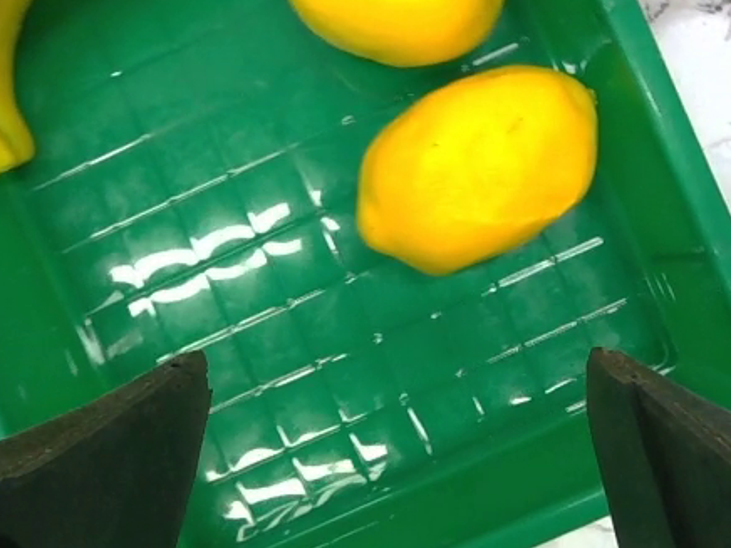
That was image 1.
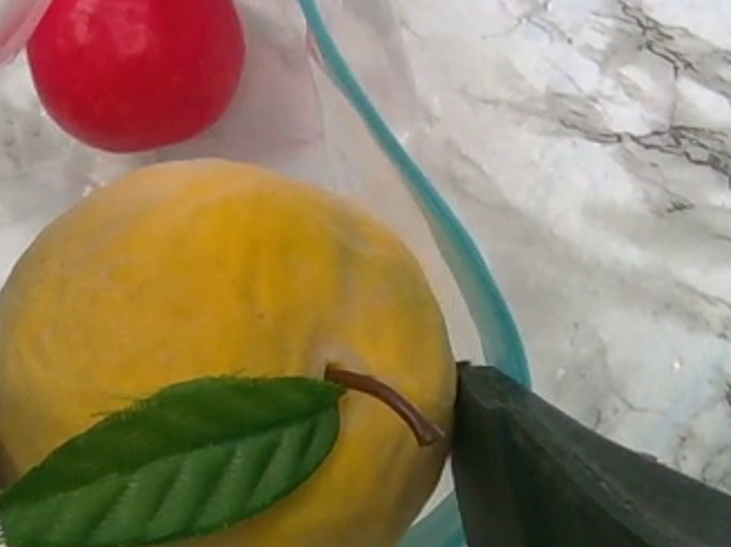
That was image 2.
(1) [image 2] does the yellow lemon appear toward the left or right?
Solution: left
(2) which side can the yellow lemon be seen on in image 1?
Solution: right
